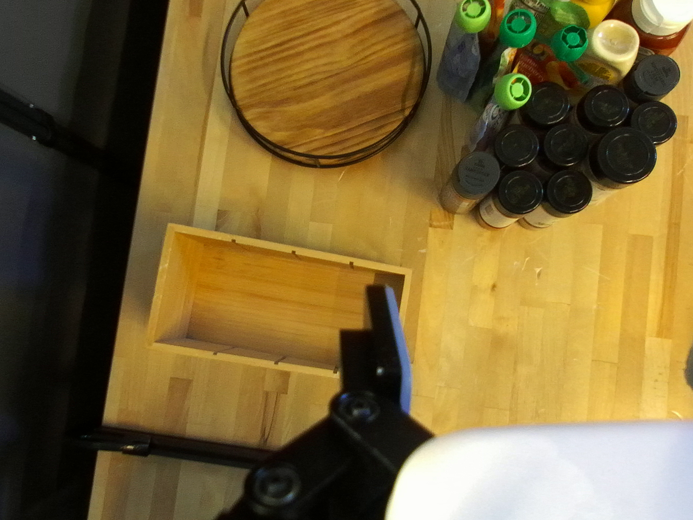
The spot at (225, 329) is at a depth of twenty-five inches.
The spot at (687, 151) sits twenty-six inches from the camera.
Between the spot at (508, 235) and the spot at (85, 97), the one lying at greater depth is the spot at (85, 97).
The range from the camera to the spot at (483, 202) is twenty-three inches.
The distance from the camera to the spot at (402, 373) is four inches.
